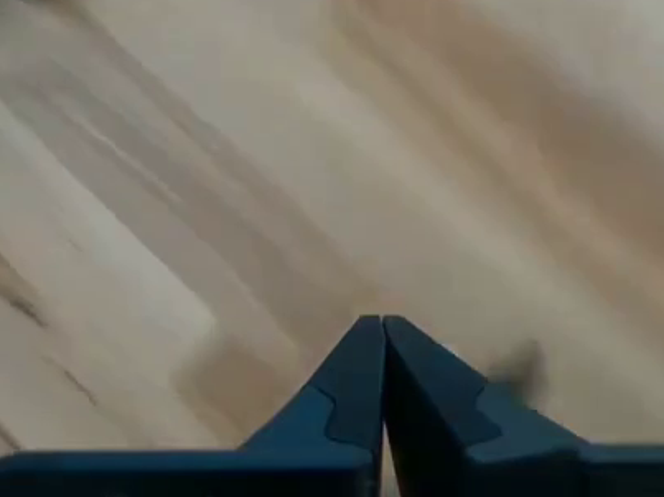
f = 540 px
depth of the spot at pixel <589, 315>
Measure in inches. Just the number. 7.8
I need to know which is nearer the camera, the spot at pixel <635, 427> or the spot at pixel <130, 71>. spot at pixel <635, 427>
Can you tell how far the spot at pixel <531, 46> is from the camera in inches? Just the number. 8.5
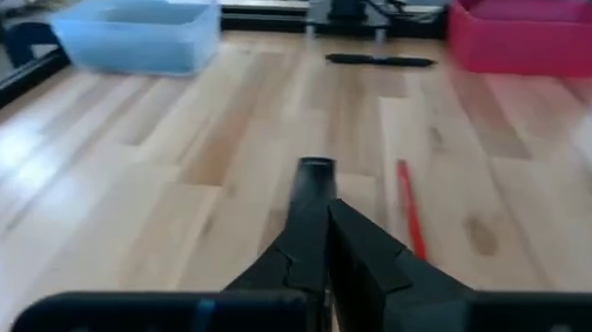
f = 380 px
depth of the spot at pixel <259, 178>
Measure in inches. Just the number. 12.6
I need to know which is nearer the camera, the spot at pixel <257, 14> or the spot at pixel <450, 185>. spot at pixel <450, 185>
Can you tell how far the spot at pixel <146, 265> is from the camera in inches? Just the number. 9.9
